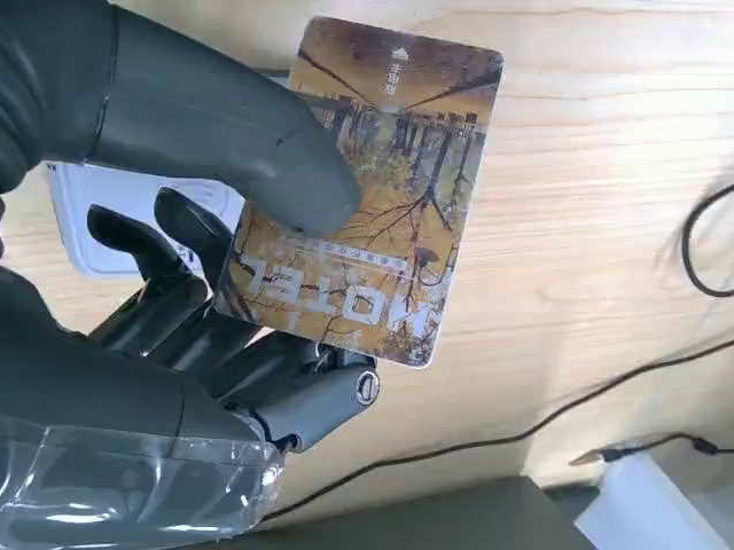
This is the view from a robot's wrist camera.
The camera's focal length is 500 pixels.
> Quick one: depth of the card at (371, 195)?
4.8 in
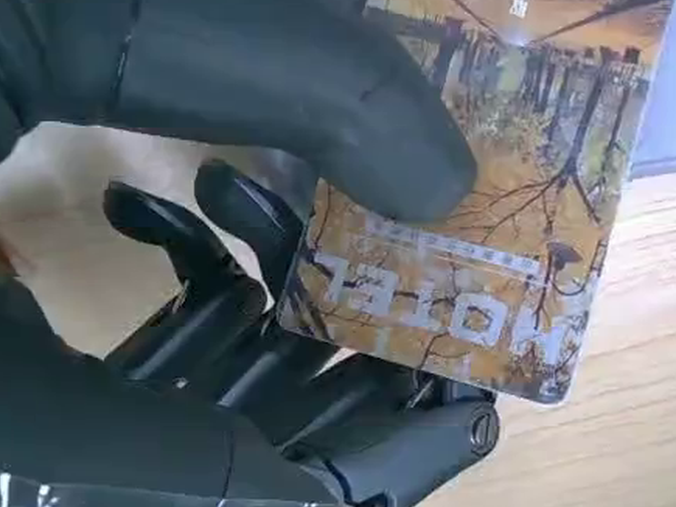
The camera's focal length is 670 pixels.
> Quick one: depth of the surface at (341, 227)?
5.0 in
